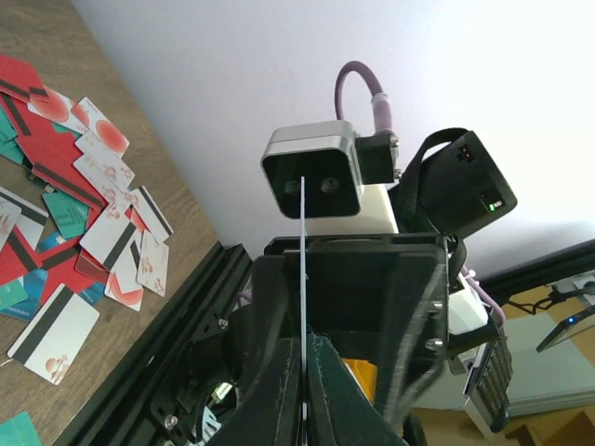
Question: I'd like the distance from the camera to the spot at (59, 364).
Answer: 0.339 metres or so.

Question: I'd like the distance from the camera to the spot at (533, 172).
Answer: 0.638 metres or so.

Question: I'd like the distance from the camera to the spot at (36, 396).
Answer: 0.312 metres or so.

Question: I'd like the distance from the camera to the spot at (114, 321).
Answer: 0.416 metres or so.

Question: I'd like the distance from the camera to the spot at (90, 35).
Answer: 0.588 metres or so.

Question: I'd like the distance from the camera to the spot at (39, 365).
Answer: 0.324 metres or so.

Question: What depth would a depth sensor at the camera report for the spot at (290, 274)?
Answer: The depth is 0.181 metres.

Question: How far from the spot at (533, 172) is the spot at (290, 274)?
Answer: About 0.630 metres apart.

